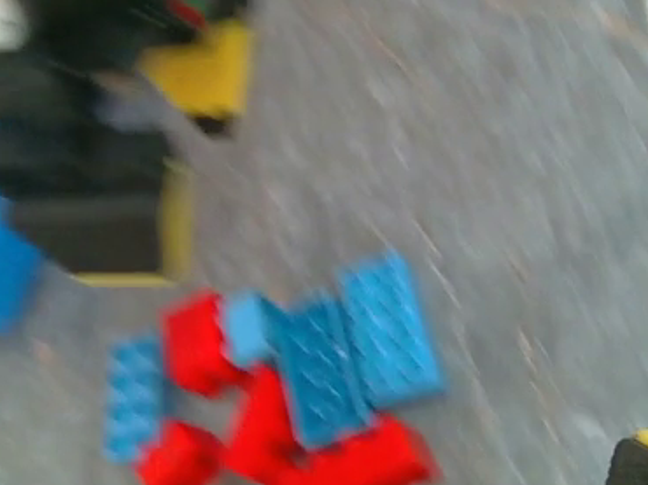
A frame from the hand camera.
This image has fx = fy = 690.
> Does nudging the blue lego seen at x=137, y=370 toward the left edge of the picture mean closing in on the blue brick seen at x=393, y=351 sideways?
no
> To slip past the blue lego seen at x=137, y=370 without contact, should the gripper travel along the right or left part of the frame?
right
